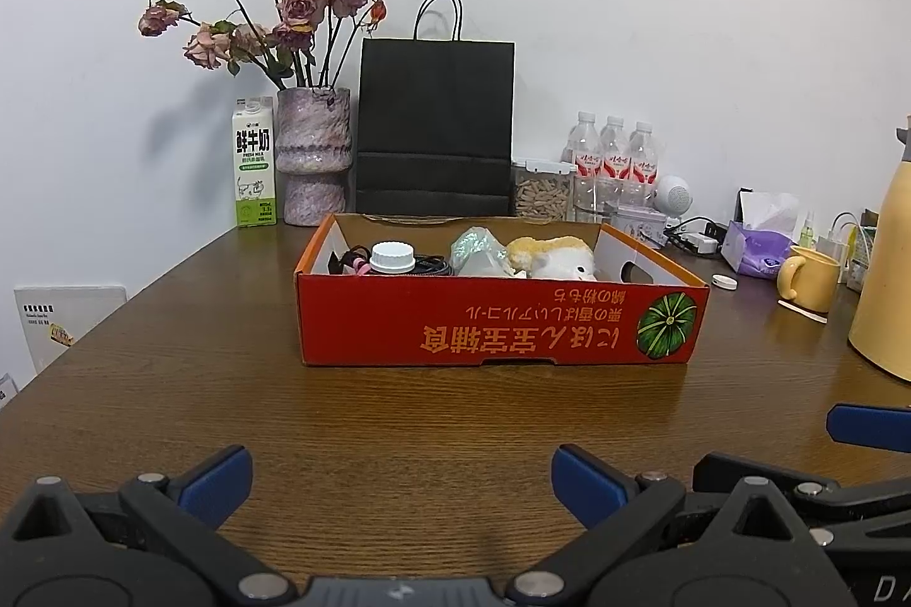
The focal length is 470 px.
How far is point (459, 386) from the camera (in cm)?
33.5
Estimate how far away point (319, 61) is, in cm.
73.0
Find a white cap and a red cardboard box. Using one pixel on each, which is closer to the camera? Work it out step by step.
White cap: pixel (391, 256), depth ≈ 42.1 cm
Red cardboard box: pixel (373, 318), depth ≈ 33.5 cm
Compare the depths: 33.5 < 42.1
Answer: red cardboard box
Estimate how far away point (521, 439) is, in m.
0.280
